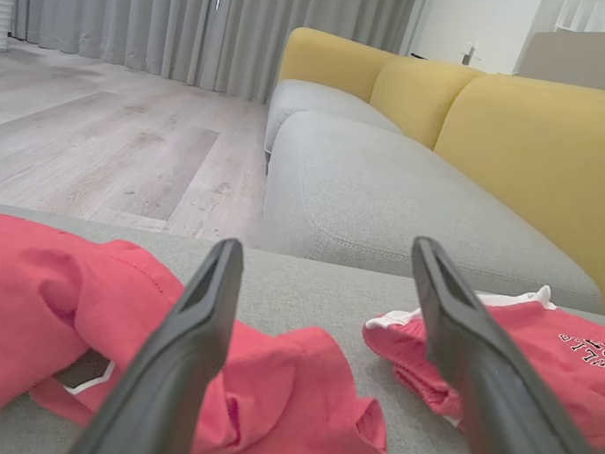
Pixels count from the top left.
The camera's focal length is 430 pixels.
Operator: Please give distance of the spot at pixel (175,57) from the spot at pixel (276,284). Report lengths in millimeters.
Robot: approx. 3450 millimeters
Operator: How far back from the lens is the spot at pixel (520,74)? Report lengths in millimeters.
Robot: approx. 1751 millimeters
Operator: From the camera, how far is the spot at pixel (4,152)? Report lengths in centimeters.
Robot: approx. 137.7 centimeters
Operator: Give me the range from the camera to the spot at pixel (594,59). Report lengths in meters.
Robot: approx. 1.351 meters
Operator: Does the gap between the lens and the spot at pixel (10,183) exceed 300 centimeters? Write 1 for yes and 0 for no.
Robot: 0
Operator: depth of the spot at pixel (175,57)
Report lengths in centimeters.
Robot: approx. 338.2 centimeters
